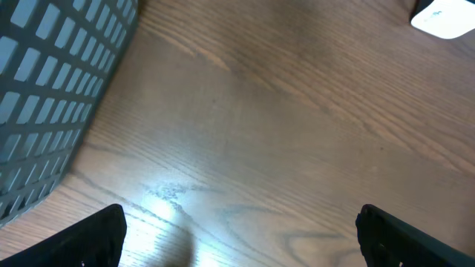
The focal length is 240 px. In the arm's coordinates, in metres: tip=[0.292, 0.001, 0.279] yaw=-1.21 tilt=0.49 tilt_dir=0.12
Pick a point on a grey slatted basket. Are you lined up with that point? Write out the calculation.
Grey slatted basket: pixel (67, 36)
Going straight down, the gripper lands at: (215, 157)
Error right in the picture ≈ -0.137 m
Error up in the picture ≈ 0.121 m
Picture right, in the arm's axes = (cos(yaw), sin(yaw)) = (cos(-1.21), sin(-1.21)) = (0.353, -0.936)
Picture up, in the arm's axes = (-sin(yaw), cos(yaw)) = (0.936, 0.353)
Move = error right × picture right + error up × picture up = -0.137 × (0.353, -0.936) + 0.121 × (0.936, 0.353) = (0.065, 0.171) m
Goal = tip + move = (0.292, 0.001) + (0.065, 0.171) = (0.357, 0.172) m
Length of the move = √(0.065² + 0.171²) = 0.183 m
Lined up (within 0.02 m)? 0.183 ≥ 0.02, so no
